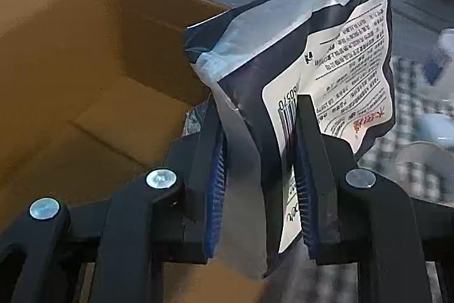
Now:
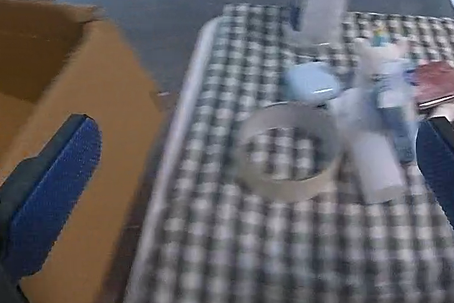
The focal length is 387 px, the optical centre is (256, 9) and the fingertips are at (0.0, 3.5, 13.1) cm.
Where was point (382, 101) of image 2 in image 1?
out of view
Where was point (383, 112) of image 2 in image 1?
out of view
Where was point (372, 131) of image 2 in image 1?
out of view
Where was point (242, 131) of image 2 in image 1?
[391, 160]
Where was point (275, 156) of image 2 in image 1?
[412, 184]
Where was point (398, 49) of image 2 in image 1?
out of view
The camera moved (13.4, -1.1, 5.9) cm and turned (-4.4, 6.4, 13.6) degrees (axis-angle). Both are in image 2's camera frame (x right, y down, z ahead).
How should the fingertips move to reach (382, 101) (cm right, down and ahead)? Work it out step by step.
Same point in image 1: out of view, so can't triangulate
Depth by eye ≈ 27.1 cm
Right of the camera ≈ 9.4 cm
Down from the camera ≈ 6.9 cm
From the fingertips = (right, down, depth) - fingertips = (9.4, 6.9, 27.1) - (0.0, 3.5, 13.1) = (9.4, 3.4, 14.0) cm
Between the fingers? no
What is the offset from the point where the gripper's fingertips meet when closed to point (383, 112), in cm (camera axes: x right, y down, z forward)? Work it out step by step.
Same point in image 1: out of view, so can't triangulate
Depth by eye ≈ 27.3 cm
Right of the camera ≈ 9.5 cm
Down from the camera ≈ 7.8 cm
From the fingertips = (right, down, depth) - fingertips = (9.5, 7.8, 27.3) - (0.0, 3.5, 13.1) = (9.5, 4.3, 14.2) cm
Between the fingers? no
